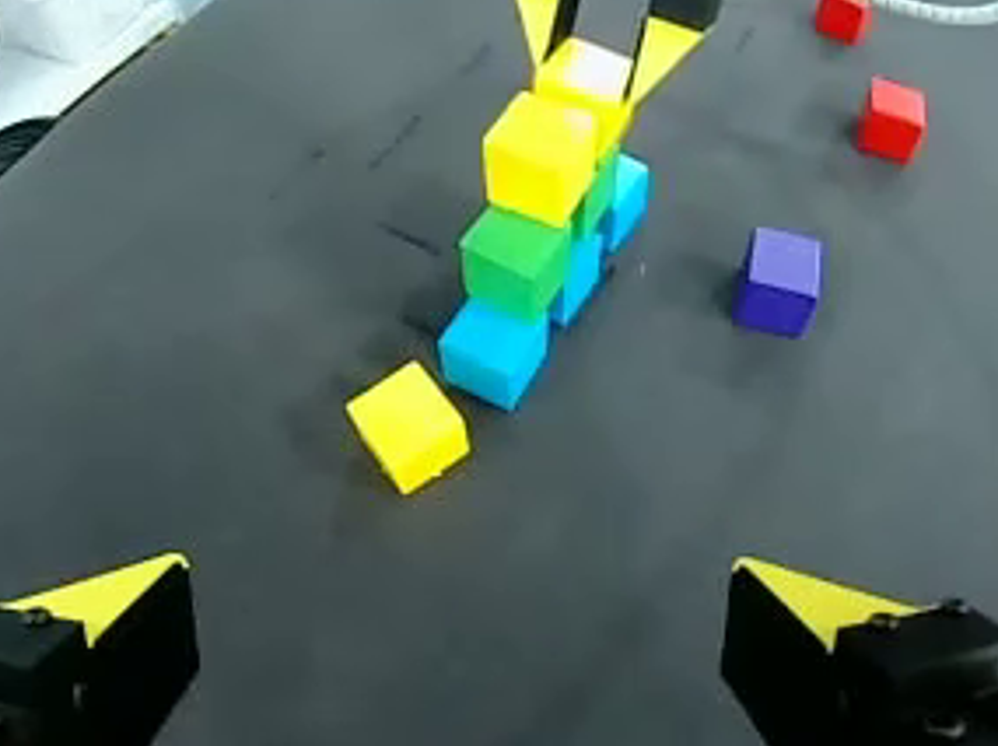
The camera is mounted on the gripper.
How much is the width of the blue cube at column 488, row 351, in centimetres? Around 3.6 cm across.
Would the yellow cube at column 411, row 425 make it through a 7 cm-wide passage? Yes
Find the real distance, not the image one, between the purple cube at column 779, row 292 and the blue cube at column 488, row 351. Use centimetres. roughly 11.8 cm
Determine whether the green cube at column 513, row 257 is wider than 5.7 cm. No
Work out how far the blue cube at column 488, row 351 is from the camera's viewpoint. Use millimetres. The blue cube at column 488, row 351 sits about 263 mm away.
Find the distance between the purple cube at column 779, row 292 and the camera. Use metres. 0.272 m.
